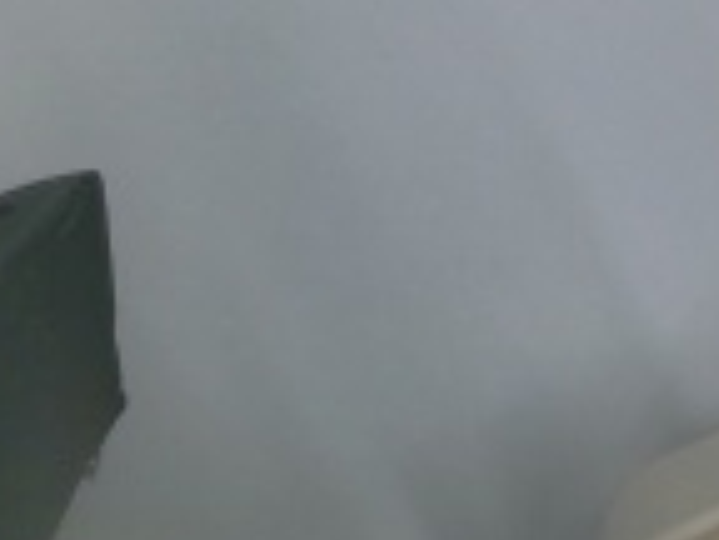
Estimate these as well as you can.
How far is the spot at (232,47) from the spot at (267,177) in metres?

~0.029 meters

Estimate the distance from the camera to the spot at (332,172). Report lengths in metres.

The depth is 0.238 meters.

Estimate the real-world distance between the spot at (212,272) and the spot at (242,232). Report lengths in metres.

It comes to 0.012 meters.

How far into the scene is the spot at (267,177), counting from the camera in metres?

It's roughly 0.240 meters from the lens.

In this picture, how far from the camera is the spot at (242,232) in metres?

The camera is 0.244 meters from the spot at (242,232).

